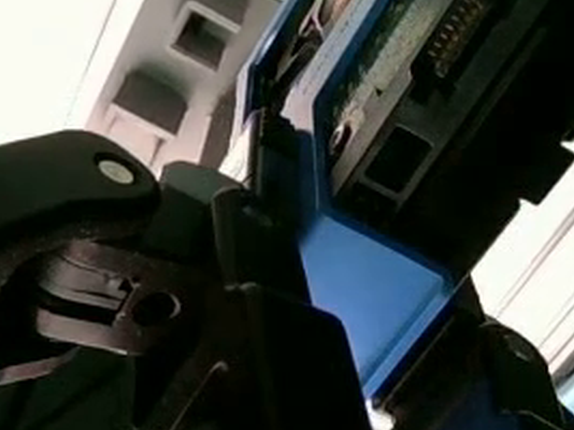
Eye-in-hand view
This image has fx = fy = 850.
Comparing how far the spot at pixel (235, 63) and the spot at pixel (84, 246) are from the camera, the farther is the spot at pixel (235, 63).
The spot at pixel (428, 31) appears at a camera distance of 130 mm.
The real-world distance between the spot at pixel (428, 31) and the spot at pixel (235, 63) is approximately 353 mm.
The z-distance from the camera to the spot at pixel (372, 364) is 137 mm.
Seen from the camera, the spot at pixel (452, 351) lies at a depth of 132 mm.
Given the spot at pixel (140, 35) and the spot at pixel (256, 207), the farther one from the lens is the spot at pixel (140, 35).
